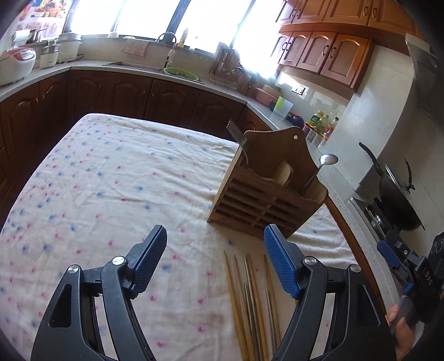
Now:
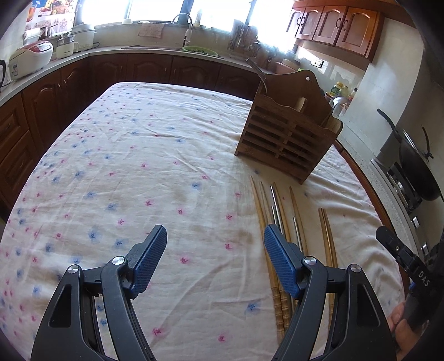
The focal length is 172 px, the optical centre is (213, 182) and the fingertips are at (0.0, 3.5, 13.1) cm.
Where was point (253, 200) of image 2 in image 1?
[225, 278]
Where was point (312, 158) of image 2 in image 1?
[290, 226]
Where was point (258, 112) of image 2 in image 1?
[235, 184]
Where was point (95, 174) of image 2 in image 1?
[63, 250]
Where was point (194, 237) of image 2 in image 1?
[168, 323]
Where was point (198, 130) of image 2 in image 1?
[168, 190]
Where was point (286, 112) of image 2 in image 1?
[267, 186]
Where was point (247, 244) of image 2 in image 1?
[219, 325]
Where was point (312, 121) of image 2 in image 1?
[295, 194]
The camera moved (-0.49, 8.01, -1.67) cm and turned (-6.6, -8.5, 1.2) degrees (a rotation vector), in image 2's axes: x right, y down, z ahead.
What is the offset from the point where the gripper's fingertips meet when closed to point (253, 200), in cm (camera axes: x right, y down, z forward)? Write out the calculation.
In image 1: (225, 278)
Lens distortion: too large to triangulate
Depth by eye ≈ 23.0 cm
Right of the camera = (x - centre x) · depth / focal length = (253 - 213) · 23.0 / 172 = 5.3 cm
Down from the camera = (y - centre y) · depth / focal length = (200 - 182) · 23.0 / 172 = 2.4 cm
From the fingertips = (right, down, depth) - fingertips = (5.3, 2.4, 23.0) - (0.0, 3.5, 13.1) = (5.3, -1.1, 9.9) cm
Between the fingers? no
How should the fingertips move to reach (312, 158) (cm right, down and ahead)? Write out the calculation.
In image 1: (290, 226)
Lens distortion: too large to triangulate
Depth by eye ≈ 25.2 cm
Right of the camera ≈ 16.6 cm
Down from the camera ≈ -4.1 cm
From the fingertips = (right, down, depth) - fingertips = (16.6, -4.1, 25.2) - (0.0, 3.5, 13.1) = (16.6, -7.6, 12.1) cm
Between the fingers? no
